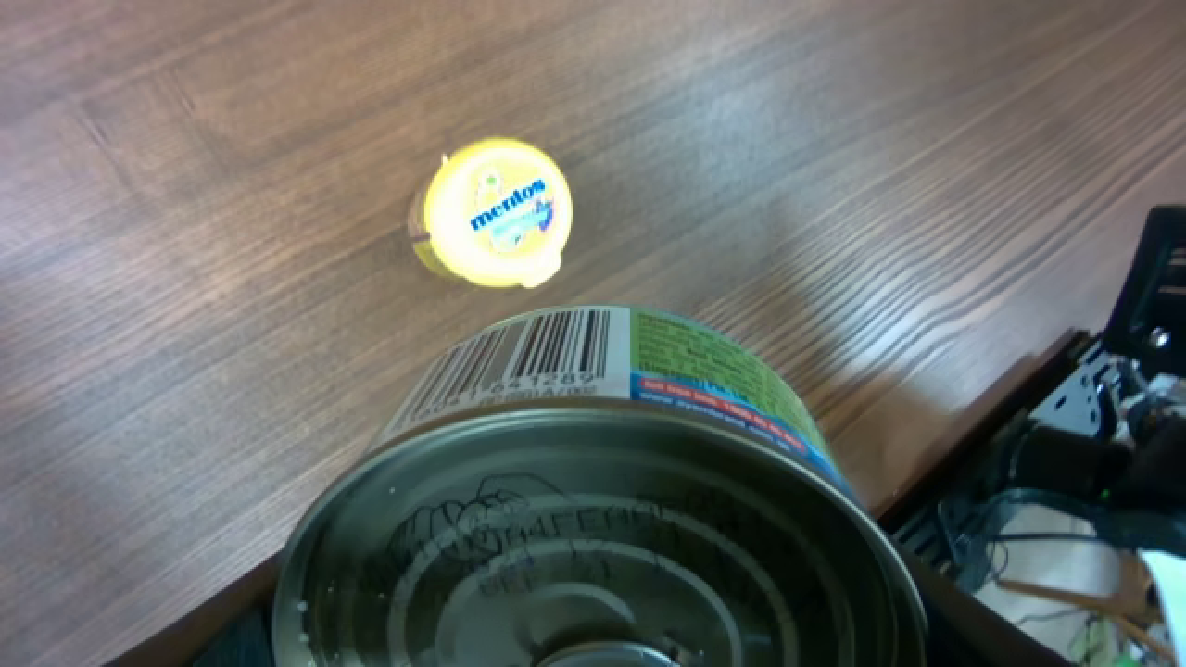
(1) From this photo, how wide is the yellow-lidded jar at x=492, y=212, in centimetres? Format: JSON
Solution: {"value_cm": 5.6}
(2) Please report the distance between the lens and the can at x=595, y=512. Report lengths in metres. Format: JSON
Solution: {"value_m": 0.071}
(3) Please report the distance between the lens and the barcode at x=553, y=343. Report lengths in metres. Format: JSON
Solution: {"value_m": 0.076}
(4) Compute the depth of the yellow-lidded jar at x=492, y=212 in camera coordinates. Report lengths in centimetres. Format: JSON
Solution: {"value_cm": 22.3}
